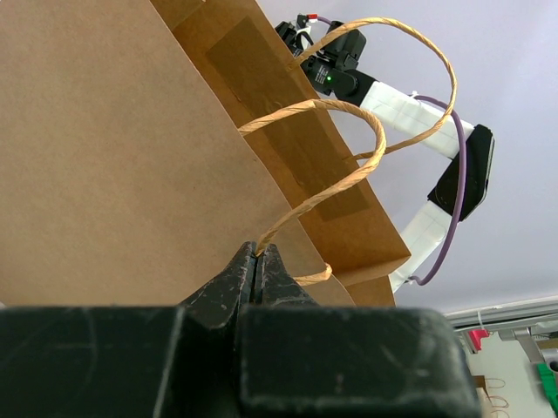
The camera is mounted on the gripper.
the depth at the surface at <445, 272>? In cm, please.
~84 cm.
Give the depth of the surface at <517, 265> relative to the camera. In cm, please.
~76 cm.
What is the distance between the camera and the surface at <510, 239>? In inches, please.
~29 in.
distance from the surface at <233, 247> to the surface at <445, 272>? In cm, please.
~81 cm.
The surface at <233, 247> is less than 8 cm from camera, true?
No.
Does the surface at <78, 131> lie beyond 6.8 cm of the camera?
Yes.
